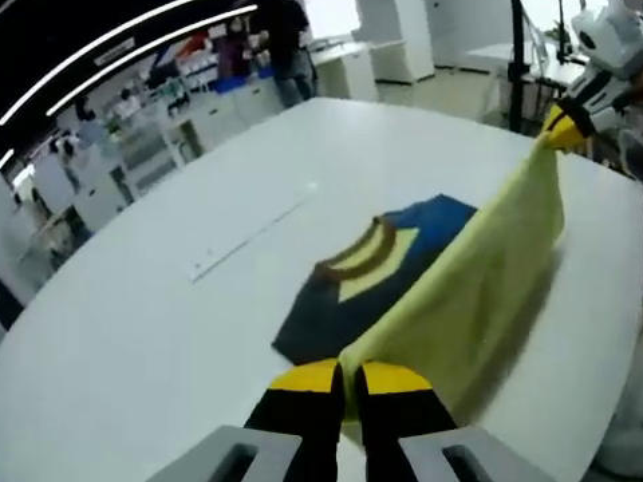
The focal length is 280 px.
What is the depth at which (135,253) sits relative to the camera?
573 millimetres

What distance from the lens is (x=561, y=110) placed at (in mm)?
199

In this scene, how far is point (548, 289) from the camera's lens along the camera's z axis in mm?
259

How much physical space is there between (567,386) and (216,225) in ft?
2.013

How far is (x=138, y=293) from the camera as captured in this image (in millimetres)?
462

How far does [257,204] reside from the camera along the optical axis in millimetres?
561

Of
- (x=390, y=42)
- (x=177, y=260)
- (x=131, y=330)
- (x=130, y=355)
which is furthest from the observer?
(x=390, y=42)

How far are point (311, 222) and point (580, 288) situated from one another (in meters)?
0.418

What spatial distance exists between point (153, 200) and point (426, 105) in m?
3.035

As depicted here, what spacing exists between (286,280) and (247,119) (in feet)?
7.161

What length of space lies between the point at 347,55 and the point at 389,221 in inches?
107.93

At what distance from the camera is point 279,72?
6.816 ft

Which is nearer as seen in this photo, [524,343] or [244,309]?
[524,343]

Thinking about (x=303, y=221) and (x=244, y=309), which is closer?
(x=244, y=309)

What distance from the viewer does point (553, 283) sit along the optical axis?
0.261m

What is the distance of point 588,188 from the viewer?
344 millimetres

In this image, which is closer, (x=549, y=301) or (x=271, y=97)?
(x=549, y=301)

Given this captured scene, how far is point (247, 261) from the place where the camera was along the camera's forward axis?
0.444 meters

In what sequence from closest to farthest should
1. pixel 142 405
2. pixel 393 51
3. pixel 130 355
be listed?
1. pixel 142 405
2. pixel 130 355
3. pixel 393 51

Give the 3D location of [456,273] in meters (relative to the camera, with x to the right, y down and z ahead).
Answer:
(0.073, 0.018, 0.143)

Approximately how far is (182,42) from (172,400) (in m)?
6.435

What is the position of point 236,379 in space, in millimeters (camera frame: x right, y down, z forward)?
(-103, 161, 296)

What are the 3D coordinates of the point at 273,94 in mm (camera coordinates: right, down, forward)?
(-438, -1272, 2231)
